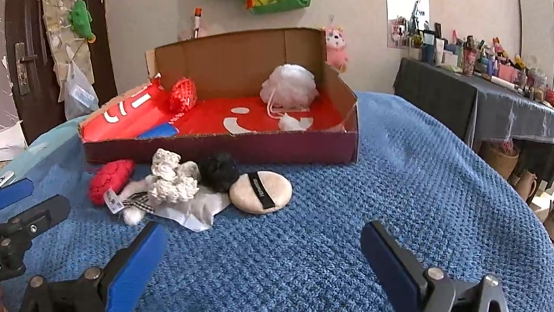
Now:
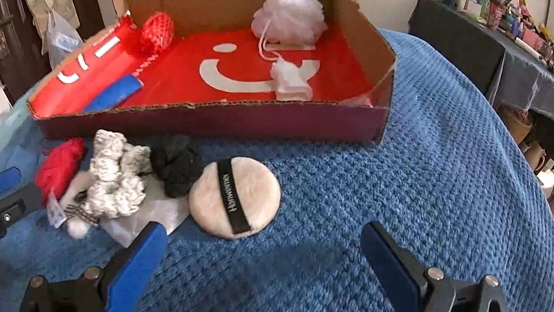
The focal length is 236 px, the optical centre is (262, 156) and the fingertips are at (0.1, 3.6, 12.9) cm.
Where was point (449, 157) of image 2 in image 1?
[411, 166]
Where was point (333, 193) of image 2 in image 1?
[326, 189]
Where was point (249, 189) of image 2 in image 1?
[271, 185]
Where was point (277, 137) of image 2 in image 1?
[286, 161]
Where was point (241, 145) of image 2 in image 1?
[261, 167]
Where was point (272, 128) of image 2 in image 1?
[282, 153]
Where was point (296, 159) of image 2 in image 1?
[300, 173]
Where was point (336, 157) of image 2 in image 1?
[327, 171]
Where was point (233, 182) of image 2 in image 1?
[260, 182]
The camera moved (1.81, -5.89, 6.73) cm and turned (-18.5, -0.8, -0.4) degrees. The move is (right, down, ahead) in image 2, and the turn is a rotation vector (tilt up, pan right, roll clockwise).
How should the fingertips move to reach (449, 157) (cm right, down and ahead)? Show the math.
In image 1: (411, 166)
Lens distortion: noticeable, but triangulation still works here
Without the rotation = (411, 166) rotated by (18.5, 0.8, 0.4) degrees = (422, 89)
Disparity in y = 89 − 157 = -68 px
Pixels from centre = 89 − 156 = -67 px
Depth = (focal length × move down − pixels from centre × move ahead) / disparity = (236 × (-5.89) − (-67) × 6.73) / (-68) = (-1390.04 − (-450.91)) / (-68) = -939.13 / (-68) = 13.8 cm
Right of the camera ≈ 14.2 cm
Down from the camera ≈ 0.1 cm
Offset = (right, down, depth) − fingertips = (14.2, 0.1, 13.8) − (0.1, 3.6, 12.9) = (14.1, -3.5, 0.9) cm
If I closed now, would that point be between the fingertips? no
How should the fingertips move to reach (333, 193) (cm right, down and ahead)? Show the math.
In image 1: (326, 189)
Lens distortion: small
Without the rotation = (326, 189) rotated by (18.5, 0.8, 0.4) degrees = (330, 113)
Disparity in y = 113 − 193 = -80 px
Pixels from centre = 113 − 156 = -43 px
Depth = (focal length × move down − pixels from centre × move ahead) / disparity = (236 × (-5.89) − (-43) × 6.73) / (-80) = (-1390.04 − (-289.39)) / (-80) = -1100.65 / (-80) = 13.8 cm
Right of the camera ≈ 4.3 cm
Down from the camera ≈ 2.2 cm
Offset = (right, down, depth) − fingertips = (4.3, 2.2, 13.8) − (0.1, 3.6, 12.9) = (4.2, -1.4, 0.9) cm
If I closed now, would that point be between the fingertips? maybe
